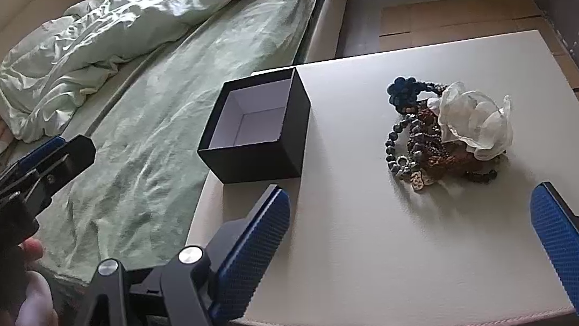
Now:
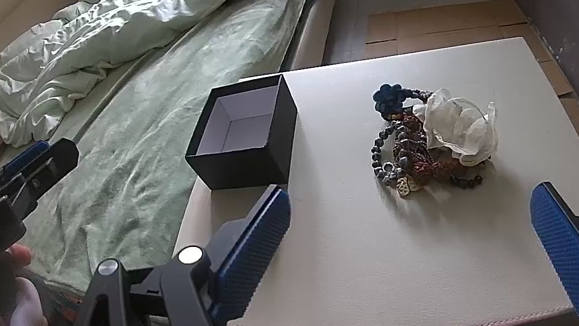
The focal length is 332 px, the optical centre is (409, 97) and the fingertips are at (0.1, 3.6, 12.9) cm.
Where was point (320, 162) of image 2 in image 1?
[333, 156]
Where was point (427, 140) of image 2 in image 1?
[442, 133]
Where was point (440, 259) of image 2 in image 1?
[454, 254]
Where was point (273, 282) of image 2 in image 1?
[284, 276]
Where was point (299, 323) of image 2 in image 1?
[309, 318]
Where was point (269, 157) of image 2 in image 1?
[282, 151]
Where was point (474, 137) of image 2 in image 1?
[489, 131]
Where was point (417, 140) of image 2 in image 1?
[432, 133]
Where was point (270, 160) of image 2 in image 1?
[283, 154]
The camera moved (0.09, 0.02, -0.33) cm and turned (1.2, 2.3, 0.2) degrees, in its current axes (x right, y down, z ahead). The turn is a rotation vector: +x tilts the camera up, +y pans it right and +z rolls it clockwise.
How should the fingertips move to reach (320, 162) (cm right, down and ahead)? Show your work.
Same point in image 1: (333, 156)
Lens distortion: small
Corrected for the turn = (333, 156) rotated by (-1.2, -2.3, -0.2) degrees = (319, 164)
Disparity in y = 164 − 162 = 2 px, too small to triangulate
Depth by eye ≈ 34.8 cm
Right of the camera ≈ -9.7 cm
Down from the camera ≈ 7.1 cm
Offset = (right, down, depth) − fingertips = (-9.7, 7.1, 34.8) − (0.1, 3.6, 12.9) = (-9.8, 3.5, 21.9) cm
Between the fingers? no
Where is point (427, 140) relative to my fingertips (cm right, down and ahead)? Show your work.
Same point in image 1: (442, 133)
Lens distortion: small
Corrected for the turn = (442, 133) rotated by (-1.2, -2.3, -0.2) degrees = (429, 140)
Disparity in x = 429 − 427 = 2 px, too small to triangulate
Depth by eye ≈ 31.0 cm
Right of the camera = (x − centre x) × depth / focal length = (427 − 409) × 31.0 / 332 = 1.7 cm
Down from the camera = (y − centre y) × depth / focal length = (140 − 97) × 31.0 / 332 = 4.0 cm
Offset = (right, down, depth) − fingertips = (1.7, 4.0, 31.0) − (0.1, 3.6, 12.9) = (1.6, 0.4, 18.1) cm
Between the fingers? no
